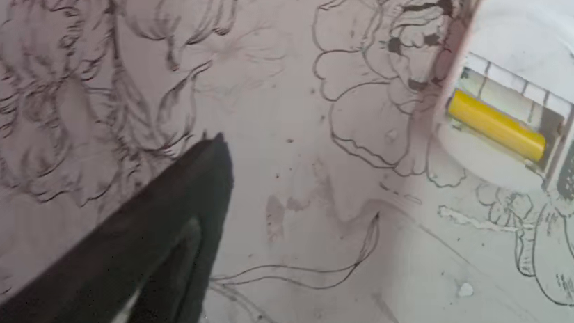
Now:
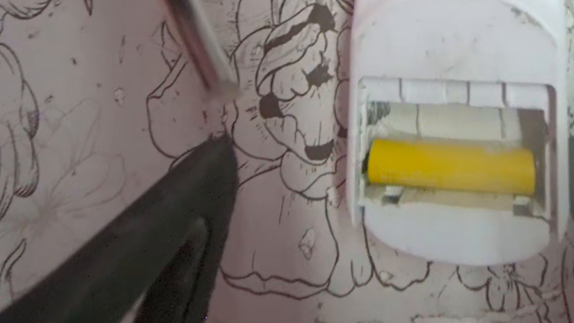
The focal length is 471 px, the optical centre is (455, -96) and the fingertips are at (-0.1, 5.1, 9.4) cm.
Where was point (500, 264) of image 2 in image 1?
[504, 196]
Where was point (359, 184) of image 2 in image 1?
[442, 110]
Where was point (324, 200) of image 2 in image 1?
[410, 115]
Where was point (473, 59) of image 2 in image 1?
[537, 70]
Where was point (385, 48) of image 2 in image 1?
[488, 41]
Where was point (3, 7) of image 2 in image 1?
out of view
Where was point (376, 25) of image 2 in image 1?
[488, 26]
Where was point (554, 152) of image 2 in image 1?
[562, 143]
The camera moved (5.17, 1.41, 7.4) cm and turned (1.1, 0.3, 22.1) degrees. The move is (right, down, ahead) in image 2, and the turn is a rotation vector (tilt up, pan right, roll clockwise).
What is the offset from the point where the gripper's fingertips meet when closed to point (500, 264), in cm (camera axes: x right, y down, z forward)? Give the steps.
Match in image 1: (504, 196)
Lens distortion: small, but non-square pixels can throw off triangulation
Estimated depth ≈ 12.8 cm
Right of the camera ≈ 1.3 cm
Down from the camera ≈ 9.2 cm
From the fingertips = (right, down, depth) − fingertips = (1.3, 9.2, 12.8) − (-0.1, 5.1, 9.4) = (1.4, 4.1, 3.4) cm
Would closing now pinch that exact spot? no
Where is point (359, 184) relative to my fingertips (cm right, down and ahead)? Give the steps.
Match in image 1: (442, 110)
Lens distortion: small
Without the rotation = (442, 110) rotated by (-1.1, -0.3, -22.1) degrees = (520, 111)
Shift in x = 520 − 359 = 161 px
Pixels from centre = 520 − 455 = 65 px
Depth = (focal length × move right − pixels from centre × move ahead) ÷ shift = (471 × 5.17 − 65 × 7.4) ÷ 161 = (2435.07 − 481) ÷ 161 = 1954.07 ÷ 161 = 12.1 cm
Right of the camera ≈ -2.5 cm
Down from the camera ≈ 6.7 cm
From the fingertips = (right, down, depth) − fingertips = (-2.5, 6.7, 12.1) − (-0.1, 5.1, 9.4) = (-2.4, 1.6, 2.7) cm
Would closing now pinch that exact spot? no
